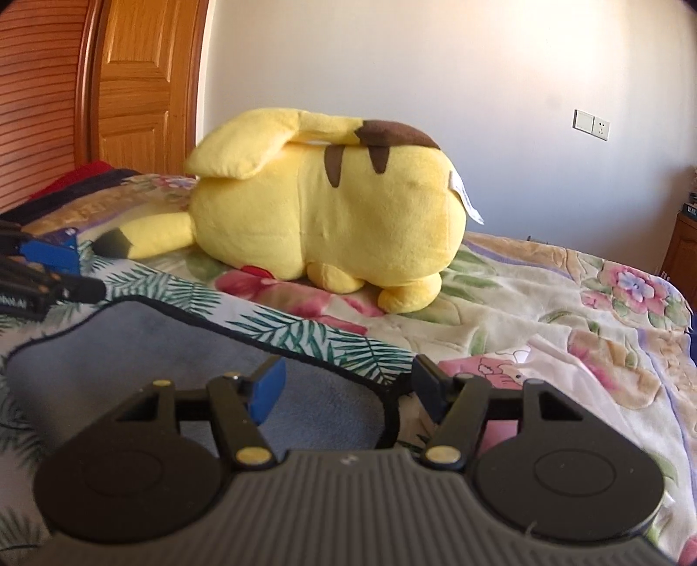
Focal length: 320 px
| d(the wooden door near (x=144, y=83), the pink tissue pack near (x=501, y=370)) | 1655 millimetres |
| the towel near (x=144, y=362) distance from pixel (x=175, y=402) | 172 millimetres |
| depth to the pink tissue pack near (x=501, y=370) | 175 millimetres |
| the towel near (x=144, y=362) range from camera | 206 millimetres |
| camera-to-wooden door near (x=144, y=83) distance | 1029 millimetres |
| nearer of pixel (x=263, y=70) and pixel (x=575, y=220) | Pixel (x=575, y=220) |
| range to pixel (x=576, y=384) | 143 millimetres |
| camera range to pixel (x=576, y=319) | 377 millimetres |
